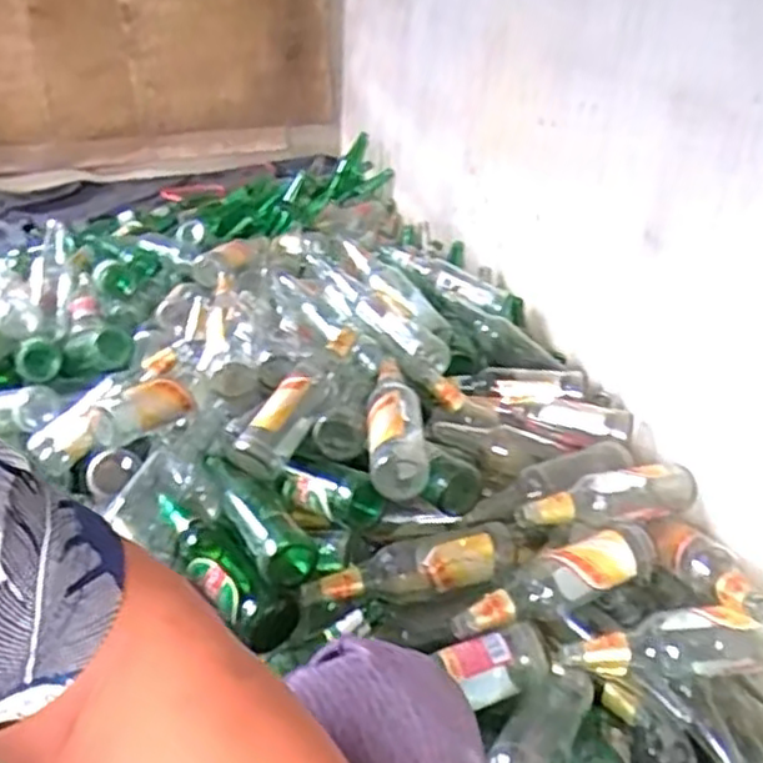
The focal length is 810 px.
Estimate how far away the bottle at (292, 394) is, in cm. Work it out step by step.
Endpoints: (353, 329), (246, 472)
Physical size ≈ 24.6 cm
Size in the image = √((353 - 246)² + (472 - 329)²) = 179 px
Depth = focal length · physical size / size in the image = 810 · 24.6 / 179 = 111.3 cm
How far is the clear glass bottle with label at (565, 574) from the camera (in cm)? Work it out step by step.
Endpoints: (453, 631), (650, 536)
Physical size ≈ 25.8 cm
Size in the image = √((650 - 453)² + (631 - 536)²) = 219 px
Depth = focal length · physical size / size in the image = 810 · 25.8 / 219 = 95.4 cm
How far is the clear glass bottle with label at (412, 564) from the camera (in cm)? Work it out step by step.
Endpoints: (301, 592), (520, 549)
Physical size ≈ 27.3 cm
Size in the image = √((520 - 301)² + (592 - 549)²) = 223 px
Depth = focal length · physical size / size in the image = 810 · 27.3 / 223 = 99.2 cm
